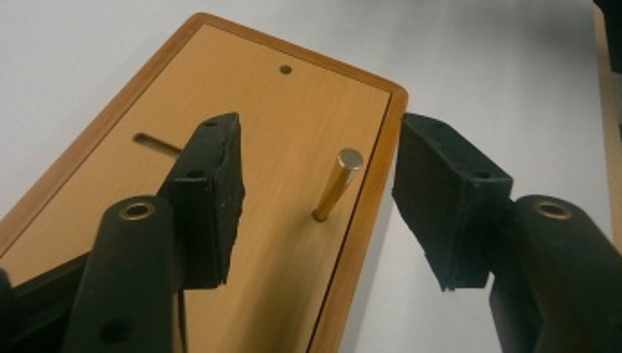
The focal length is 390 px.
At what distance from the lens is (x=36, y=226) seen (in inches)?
5.18

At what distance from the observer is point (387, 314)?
160mm

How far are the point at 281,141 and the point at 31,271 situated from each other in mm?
103

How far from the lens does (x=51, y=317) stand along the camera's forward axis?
0.062 metres

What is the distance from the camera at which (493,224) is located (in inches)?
3.02

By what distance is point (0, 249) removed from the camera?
0.125m

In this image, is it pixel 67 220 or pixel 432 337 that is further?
pixel 432 337

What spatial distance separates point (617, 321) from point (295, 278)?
0.102m

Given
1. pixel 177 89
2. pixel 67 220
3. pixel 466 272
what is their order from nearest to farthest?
pixel 466 272, pixel 67 220, pixel 177 89

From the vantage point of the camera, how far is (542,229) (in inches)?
2.62

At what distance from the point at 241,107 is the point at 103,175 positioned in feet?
0.215

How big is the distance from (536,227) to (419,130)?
0.112 feet

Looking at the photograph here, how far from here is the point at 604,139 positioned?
245mm

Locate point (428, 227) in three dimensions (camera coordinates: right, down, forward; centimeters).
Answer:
(2.6, 1.1, 8.8)

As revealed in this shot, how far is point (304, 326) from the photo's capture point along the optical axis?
0.434ft

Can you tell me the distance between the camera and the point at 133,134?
158 millimetres

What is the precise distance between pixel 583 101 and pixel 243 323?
25.9 centimetres

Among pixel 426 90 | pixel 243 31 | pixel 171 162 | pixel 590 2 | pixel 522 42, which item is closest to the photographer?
pixel 171 162

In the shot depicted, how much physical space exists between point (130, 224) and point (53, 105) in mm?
152

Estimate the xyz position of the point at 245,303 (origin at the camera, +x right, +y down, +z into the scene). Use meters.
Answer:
(-0.022, 0.043, 0.132)

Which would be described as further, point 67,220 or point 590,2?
point 590,2

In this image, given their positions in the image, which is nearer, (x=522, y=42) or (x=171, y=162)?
(x=171, y=162)

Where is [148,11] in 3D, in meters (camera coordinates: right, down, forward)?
(-0.101, -0.102, 0.233)
